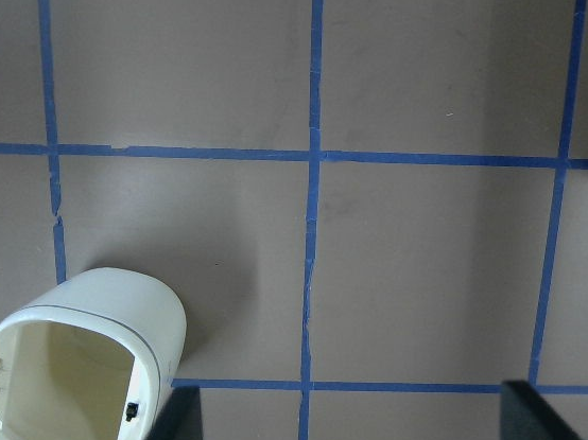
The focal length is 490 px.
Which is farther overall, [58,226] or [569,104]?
[58,226]

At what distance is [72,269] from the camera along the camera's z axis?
488mm

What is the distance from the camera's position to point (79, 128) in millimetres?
457

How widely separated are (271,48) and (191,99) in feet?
0.28

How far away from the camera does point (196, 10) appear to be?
1.420 ft

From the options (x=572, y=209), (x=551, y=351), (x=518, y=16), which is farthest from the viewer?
(x=551, y=351)

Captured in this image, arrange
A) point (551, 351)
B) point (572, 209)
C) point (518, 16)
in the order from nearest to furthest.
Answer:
point (518, 16)
point (572, 209)
point (551, 351)

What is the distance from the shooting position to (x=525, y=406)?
0.13m

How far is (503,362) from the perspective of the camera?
0.50 m

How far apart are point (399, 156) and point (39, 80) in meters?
0.33

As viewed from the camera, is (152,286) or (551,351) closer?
(152,286)

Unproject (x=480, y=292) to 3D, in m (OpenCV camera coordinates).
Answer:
(0.185, 0.072, 0.485)

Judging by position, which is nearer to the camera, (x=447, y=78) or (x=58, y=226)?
(x=447, y=78)

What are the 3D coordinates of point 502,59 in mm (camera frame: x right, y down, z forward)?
(187, -144, 436)

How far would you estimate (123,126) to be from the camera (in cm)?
45.6

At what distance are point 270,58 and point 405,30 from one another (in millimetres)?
123

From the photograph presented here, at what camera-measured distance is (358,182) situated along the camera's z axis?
463mm

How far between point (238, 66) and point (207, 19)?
0.154ft

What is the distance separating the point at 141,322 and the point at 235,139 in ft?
0.59

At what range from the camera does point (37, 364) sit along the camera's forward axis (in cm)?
42.2

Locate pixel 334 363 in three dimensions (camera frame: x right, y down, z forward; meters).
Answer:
(0.042, 0.146, 0.504)

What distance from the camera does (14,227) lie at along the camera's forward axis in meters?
0.48

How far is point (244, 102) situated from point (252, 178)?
0.07 m
